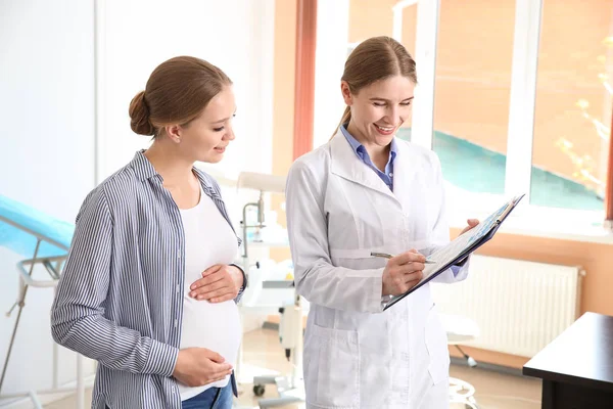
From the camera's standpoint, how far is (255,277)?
11.8 feet

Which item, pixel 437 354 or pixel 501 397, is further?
pixel 501 397

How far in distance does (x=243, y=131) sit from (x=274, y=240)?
147 centimetres

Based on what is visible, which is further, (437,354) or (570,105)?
(570,105)

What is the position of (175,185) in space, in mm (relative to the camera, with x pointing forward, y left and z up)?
(1463, 254, 37)

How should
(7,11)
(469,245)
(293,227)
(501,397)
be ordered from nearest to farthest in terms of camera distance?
(469,245) < (293,227) < (7,11) < (501,397)

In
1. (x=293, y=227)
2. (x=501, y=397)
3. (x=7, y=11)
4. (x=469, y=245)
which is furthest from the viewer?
(x=501, y=397)

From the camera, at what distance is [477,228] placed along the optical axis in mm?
1511

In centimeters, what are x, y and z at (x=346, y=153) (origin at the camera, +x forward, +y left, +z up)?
(169, -9, 11)

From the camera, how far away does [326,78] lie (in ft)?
15.9

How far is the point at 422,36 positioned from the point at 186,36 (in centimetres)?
138

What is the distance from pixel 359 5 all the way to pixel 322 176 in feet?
10.9

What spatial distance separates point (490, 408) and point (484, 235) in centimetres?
258

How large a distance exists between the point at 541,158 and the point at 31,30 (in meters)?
2.73

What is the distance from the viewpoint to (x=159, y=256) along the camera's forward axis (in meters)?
1.36

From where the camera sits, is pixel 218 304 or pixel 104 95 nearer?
pixel 218 304

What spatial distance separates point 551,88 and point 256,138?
1.82m

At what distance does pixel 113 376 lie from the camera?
4.51ft

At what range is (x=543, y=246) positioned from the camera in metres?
4.00

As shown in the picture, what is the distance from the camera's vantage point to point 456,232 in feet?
14.0

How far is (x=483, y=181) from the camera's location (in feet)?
14.5

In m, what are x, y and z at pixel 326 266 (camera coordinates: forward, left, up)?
(1.59, -0.04, -0.13)

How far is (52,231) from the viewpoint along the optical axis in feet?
8.84
